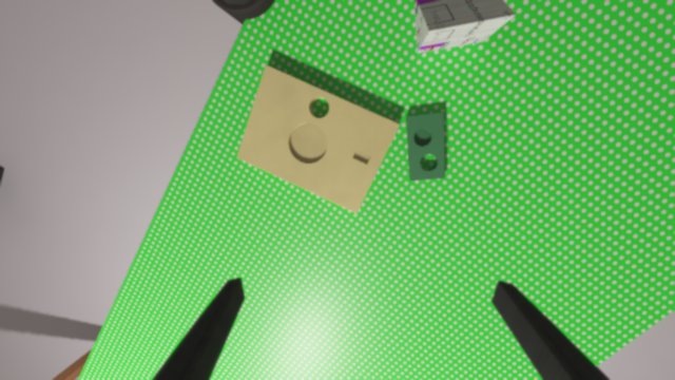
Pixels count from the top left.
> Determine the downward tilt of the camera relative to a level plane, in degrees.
74°
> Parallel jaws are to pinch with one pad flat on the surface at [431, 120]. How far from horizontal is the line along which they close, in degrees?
90°
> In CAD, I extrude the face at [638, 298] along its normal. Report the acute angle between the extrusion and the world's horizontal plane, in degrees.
90°
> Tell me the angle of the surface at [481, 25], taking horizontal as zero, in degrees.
89°
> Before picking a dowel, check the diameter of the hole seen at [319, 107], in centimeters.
2.5cm
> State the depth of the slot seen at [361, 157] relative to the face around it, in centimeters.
0.4cm
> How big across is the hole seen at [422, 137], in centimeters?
2.0cm
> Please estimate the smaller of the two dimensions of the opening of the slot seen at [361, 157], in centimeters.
1.1cm
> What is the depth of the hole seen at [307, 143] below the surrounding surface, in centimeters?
0.5cm
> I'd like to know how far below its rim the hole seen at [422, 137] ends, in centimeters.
0.7cm
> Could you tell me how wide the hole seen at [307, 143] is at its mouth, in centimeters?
5.0cm
